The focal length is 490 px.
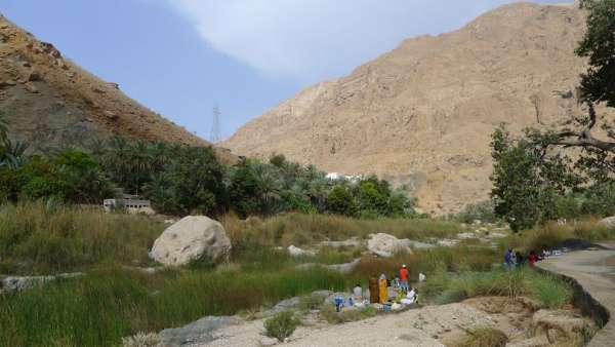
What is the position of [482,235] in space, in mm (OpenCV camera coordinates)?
(13432, 4766, 37469)

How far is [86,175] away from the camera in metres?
28.1

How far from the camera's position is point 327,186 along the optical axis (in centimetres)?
4591

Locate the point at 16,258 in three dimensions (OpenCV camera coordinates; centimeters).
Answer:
(-784, 228, 1316)

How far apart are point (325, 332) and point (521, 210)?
370 inches

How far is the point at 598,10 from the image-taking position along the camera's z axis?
1398cm

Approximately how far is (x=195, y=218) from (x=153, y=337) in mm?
9266

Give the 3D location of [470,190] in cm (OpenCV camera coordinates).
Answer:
(2666, 276, 7950)

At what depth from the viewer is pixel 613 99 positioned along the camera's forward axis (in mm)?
15570

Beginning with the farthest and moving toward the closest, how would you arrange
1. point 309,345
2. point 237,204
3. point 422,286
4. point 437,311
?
point 237,204 → point 422,286 → point 437,311 → point 309,345

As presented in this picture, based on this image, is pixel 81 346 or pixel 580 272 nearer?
pixel 81 346

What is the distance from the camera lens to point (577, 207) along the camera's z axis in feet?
136

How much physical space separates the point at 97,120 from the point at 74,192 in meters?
22.4

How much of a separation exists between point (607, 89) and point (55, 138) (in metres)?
41.1

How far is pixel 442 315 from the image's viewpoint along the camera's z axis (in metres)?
7.65

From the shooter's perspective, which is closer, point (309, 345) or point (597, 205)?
point (309, 345)

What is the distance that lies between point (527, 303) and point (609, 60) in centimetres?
1069

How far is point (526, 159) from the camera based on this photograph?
14.5 m

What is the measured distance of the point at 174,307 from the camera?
9.41 metres

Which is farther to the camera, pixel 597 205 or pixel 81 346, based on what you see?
pixel 597 205

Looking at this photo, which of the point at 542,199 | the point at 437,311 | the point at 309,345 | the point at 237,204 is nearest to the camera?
the point at 309,345

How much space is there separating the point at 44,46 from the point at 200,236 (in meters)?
49.3

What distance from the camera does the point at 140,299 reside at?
941cm
